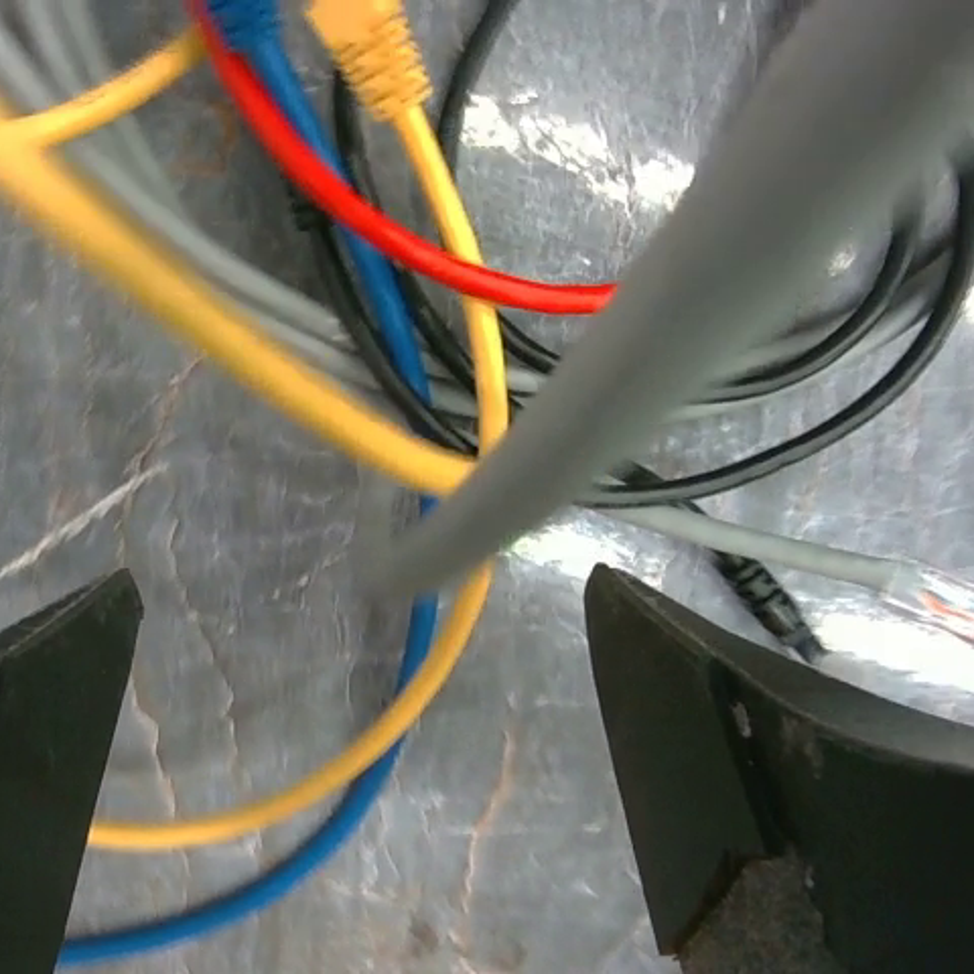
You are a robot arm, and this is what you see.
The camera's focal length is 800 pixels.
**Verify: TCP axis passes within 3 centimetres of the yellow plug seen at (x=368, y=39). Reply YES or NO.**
NO

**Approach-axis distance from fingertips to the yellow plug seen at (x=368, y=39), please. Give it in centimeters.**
6.7 centimetres

